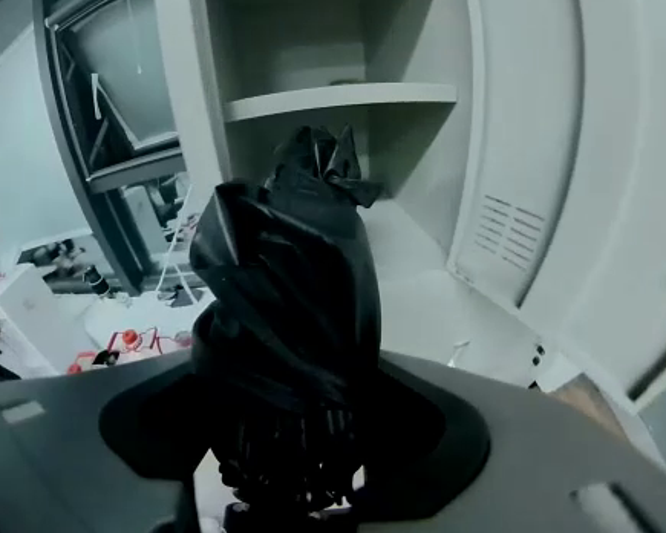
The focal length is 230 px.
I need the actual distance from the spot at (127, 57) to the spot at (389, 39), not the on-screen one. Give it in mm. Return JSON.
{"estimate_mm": 1140}
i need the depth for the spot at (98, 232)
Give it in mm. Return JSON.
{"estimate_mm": 766}
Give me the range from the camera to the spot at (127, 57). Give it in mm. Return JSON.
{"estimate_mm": 522}
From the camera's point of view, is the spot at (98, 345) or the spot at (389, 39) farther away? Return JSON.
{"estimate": "spot at (98, 345)"}
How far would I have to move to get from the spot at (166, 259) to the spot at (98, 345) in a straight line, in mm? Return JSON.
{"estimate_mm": 598}
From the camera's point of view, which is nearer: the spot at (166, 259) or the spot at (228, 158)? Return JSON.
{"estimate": "spot at (228, 158)"}
